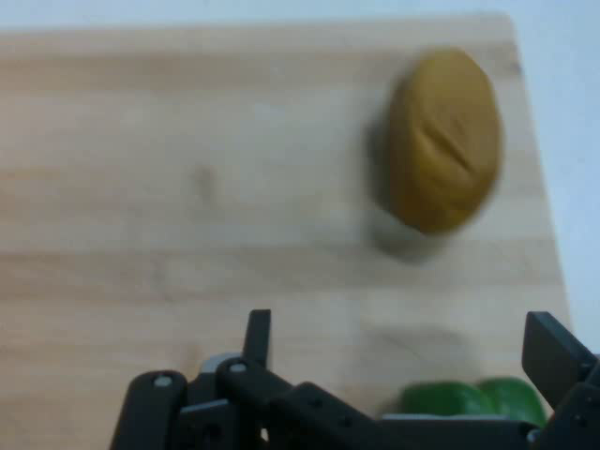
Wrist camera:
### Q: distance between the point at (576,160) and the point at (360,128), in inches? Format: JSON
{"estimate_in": 5.0}

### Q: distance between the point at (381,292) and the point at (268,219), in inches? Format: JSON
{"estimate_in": 2.9}

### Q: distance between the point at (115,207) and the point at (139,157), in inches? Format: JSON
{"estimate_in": 1.3}

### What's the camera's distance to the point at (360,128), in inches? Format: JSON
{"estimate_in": 13.0}

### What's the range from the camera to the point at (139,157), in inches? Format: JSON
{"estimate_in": 12.7}

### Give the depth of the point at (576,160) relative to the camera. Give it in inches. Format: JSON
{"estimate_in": 13.1}

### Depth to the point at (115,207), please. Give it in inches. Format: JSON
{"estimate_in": 12.4}

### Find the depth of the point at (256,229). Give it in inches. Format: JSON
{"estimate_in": 12.3}

